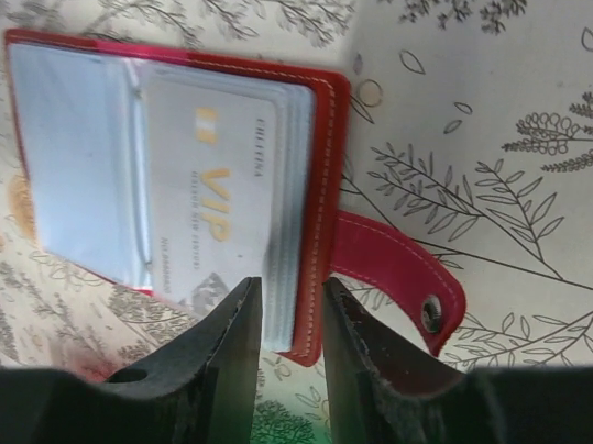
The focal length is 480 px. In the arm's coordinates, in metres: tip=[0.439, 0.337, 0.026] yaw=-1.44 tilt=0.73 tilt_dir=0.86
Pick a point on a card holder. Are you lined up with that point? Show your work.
Card holder: at (105, 174)
Spot straight below the gripper: (304, 273)
Gap right in the image ~ -0.089 m
Gap up in the image ~ 0.024 m
Image right, in the arm's axes = (cos(yaw), sin(yaw)) = (cos(-1.44), sin(-1.44)) = (0.130, -0.991)
Image up, in the arm's axes = (-sin(yaw), cos(yaw)) = (0.991, 0.130)
Move = gap right * image right + gap up * image up = -0.089 * (0.130, -0.991) + 0.024 * (0.991, 0.130) = (0.012, 0.091) m
Target = tip + move = (0.439, 0.337) + (0.012, 0.091) = (0.451, 0.428) m
Length of the move = sqrt(0.012**2 + 0.091**2) = 0.092 m
Lined up (within 0.02 m)? 0.092 >= 0.02, so no
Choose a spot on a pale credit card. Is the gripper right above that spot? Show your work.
Pale credit card: at (211, 128)
Spot straight below the gripper: (304, 273)
Gap right in the image ~ -0.031 m
Gap up in the image ~ 0.046 m
Image right, in the arm's axes = (cos(yaw), sin(yaw)) = (cos(-1.44), sin(-1.44)) = (0.130, -0.991)
Image up, in the arm's axes = (-sin(yaw), cos(yaw)) = (0.991, 0.130)
Move = gap right * image right + gap up * image up = -0.031 * (0.130, -0.991) + 0.046 * (0.991, 0.130) = (0.042, 0.037) m
Target = tip + move = (0.439, 0.337) + (0.042, 0.037) = (0.481, 0.374) m
Length of the move = sqrt(0.042**2 + 0.037**2) = 0.056 m
Lined up (within 0.02 m)? 0.056 >= 0.02, so no
